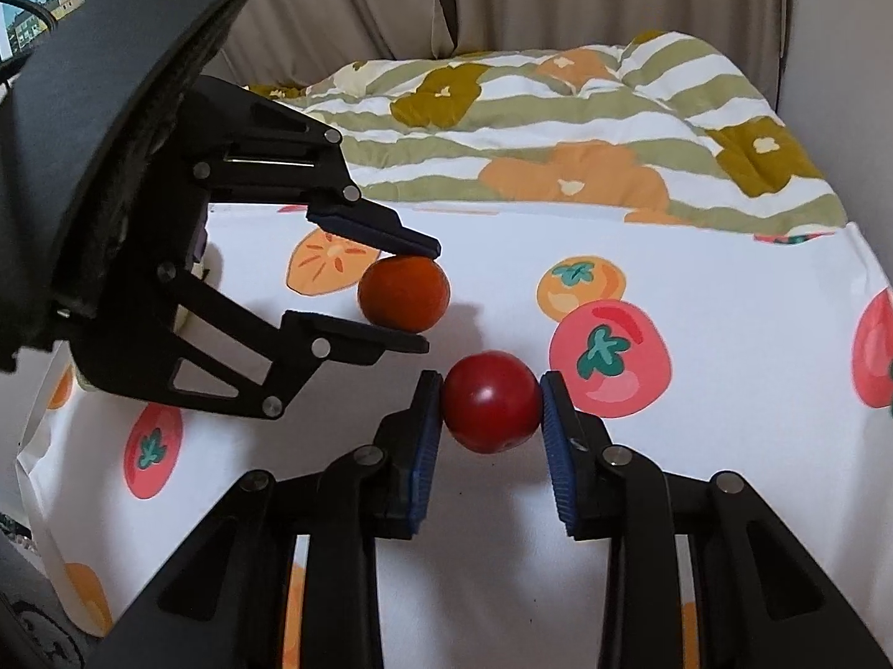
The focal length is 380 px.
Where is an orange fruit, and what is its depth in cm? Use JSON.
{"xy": [404, 293], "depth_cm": 14.9}
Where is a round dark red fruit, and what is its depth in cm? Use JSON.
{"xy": [491, 403], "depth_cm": 10.3}
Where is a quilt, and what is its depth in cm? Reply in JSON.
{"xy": [580, 135], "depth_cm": 60.1}
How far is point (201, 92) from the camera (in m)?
0.098
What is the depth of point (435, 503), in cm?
14.1
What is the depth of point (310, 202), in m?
0.135
